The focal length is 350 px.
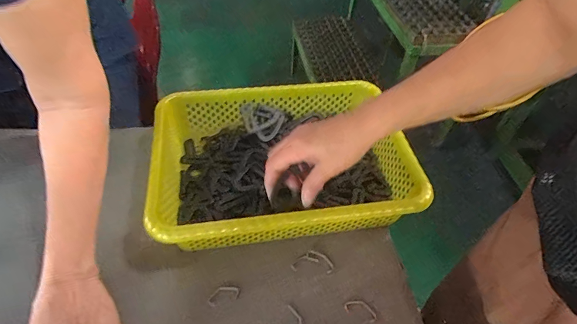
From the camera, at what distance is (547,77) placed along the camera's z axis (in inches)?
12.92

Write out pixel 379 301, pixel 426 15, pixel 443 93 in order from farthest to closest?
pixel 426 15 → pixel 379 301 → pixel 443 93

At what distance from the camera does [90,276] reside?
1.333 ft

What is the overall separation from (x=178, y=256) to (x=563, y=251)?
411mm

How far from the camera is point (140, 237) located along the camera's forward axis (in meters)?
0.476

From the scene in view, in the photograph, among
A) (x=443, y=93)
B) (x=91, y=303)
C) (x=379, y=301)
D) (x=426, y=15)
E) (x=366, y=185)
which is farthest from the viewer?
(x=426, y=15)

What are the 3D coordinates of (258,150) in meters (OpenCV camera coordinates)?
(-0.046, -0.018, 0.553)

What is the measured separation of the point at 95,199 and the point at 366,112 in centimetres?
32.7

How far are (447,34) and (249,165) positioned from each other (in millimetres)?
864

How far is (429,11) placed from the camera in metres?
1.194

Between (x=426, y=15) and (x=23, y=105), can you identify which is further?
(x=426, y=15)

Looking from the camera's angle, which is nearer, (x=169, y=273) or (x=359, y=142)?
(x=359, y=142)

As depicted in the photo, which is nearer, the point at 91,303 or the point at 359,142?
the point at 359,142

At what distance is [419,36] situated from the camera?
107.0 centimetres

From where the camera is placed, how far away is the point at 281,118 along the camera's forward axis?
22.90 inches

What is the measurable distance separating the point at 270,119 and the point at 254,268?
0.236m

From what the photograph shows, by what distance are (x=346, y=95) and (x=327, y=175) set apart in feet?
0.875

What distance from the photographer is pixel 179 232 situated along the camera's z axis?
1.299 ft

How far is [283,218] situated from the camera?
41.3 centimetres

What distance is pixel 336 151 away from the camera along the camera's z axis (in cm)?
34.9

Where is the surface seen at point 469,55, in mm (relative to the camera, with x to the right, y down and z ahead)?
(172, -101, 335)

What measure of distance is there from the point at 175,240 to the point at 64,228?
0.422ft

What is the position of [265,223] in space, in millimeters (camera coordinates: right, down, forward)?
(-27, 72, 411)
